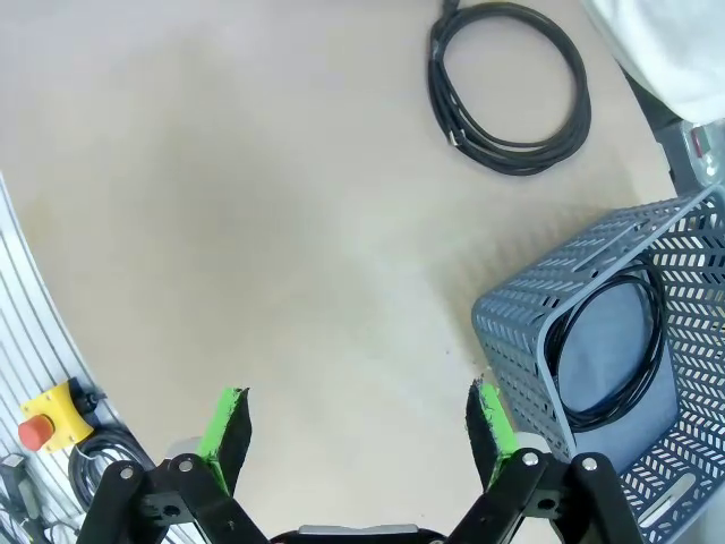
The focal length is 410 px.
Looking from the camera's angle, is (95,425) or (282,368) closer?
(282,368)

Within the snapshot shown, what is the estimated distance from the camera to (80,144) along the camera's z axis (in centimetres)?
28.0

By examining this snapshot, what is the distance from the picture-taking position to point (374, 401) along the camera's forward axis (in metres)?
0.33

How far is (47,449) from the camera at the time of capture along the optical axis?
14.84 inches

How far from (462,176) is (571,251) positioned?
0.356 ft

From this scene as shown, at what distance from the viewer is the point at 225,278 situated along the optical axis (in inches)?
12.07

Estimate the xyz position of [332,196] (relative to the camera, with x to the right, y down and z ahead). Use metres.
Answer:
(-0.022, -0.065, 0.311)

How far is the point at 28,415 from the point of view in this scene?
370 mm

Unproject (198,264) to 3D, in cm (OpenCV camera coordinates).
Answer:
(-12.7, -1.3, 30.3)

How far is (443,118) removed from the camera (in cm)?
30.9

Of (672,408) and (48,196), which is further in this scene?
(672,408)

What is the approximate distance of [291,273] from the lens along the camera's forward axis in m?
0.31

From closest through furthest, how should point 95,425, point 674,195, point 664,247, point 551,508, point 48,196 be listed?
point 551,508 → point 48,196 → point 664,247 → point 674,195 → point 95,425

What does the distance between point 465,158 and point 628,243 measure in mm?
149

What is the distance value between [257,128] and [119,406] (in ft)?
0.86

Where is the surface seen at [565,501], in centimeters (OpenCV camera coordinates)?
(5.2, 5.6, 8.5)

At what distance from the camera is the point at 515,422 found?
34.4 cm

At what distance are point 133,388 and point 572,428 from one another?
40.1 cm

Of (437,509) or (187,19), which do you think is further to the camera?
(437,509)

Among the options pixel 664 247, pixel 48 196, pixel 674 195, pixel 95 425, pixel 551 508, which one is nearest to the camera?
pixel 551 508

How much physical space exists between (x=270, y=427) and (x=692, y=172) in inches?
50.69

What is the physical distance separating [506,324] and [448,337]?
81 millimetres

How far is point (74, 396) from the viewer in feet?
1.35
